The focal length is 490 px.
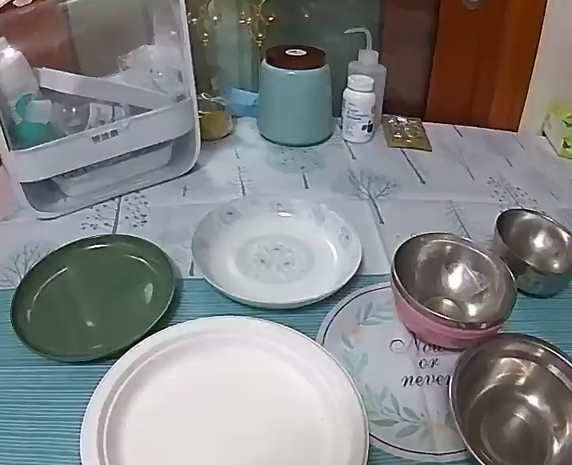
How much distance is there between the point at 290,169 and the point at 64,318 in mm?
363

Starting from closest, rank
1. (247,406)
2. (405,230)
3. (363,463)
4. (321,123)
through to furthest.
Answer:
(363,463) < (247,406) < (405,230) < (321,123)

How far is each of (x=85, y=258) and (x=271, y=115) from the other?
0.342 metres

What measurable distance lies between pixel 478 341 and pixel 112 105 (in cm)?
46.1

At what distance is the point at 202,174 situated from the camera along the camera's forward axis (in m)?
0.662

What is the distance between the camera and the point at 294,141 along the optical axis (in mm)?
719

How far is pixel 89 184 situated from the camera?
23.13 inches

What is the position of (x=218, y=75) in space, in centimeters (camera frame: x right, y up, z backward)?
(-10.8, 27.1, -80.7)

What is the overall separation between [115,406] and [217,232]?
23.5 centimetres

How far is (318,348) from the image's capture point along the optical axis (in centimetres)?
41.6

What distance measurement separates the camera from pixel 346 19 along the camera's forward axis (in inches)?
29.99

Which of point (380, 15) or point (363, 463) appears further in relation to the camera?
point (380, 15)

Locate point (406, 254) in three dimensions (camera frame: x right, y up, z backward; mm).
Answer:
(113, -17, -455)

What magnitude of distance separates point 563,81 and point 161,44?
697mm

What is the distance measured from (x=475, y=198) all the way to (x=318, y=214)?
0.245 metres

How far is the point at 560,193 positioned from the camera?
27.15 inches

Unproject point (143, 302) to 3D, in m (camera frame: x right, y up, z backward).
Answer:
(-0.140, -0.066, -0.469)

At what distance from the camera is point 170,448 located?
34.9cm

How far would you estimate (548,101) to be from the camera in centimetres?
81.4

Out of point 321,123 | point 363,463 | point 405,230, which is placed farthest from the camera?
point 321,123

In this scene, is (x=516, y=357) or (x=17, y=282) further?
(x=17, y=282)

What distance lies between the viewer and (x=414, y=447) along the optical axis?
36.0 centimetres

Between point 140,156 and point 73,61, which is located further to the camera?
point 140,156
